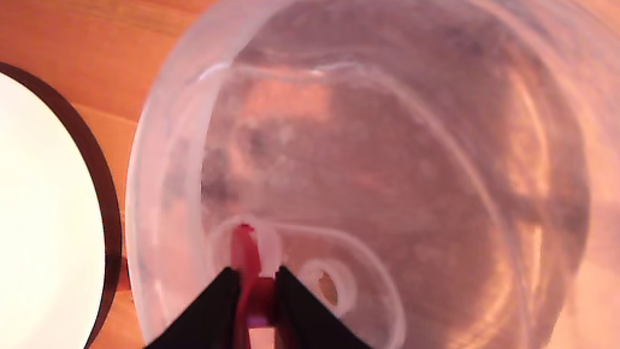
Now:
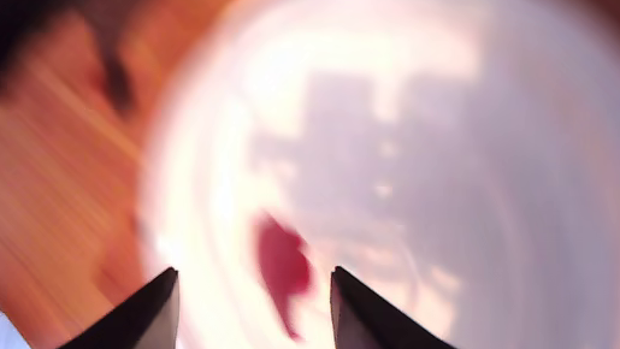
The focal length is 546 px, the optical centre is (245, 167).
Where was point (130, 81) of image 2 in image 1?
out of view
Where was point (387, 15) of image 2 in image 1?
out of view
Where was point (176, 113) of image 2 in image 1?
out of view
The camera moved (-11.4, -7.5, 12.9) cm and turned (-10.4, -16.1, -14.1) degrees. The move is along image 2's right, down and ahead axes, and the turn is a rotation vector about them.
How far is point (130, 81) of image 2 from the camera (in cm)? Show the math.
Same point in image 1: out of view, so can't triangulate
Depth ≈ 30.1 cm
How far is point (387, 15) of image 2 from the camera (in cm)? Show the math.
Same point in image 1: out of view, so can't triangulate
Depth ≈ 19.9 cm
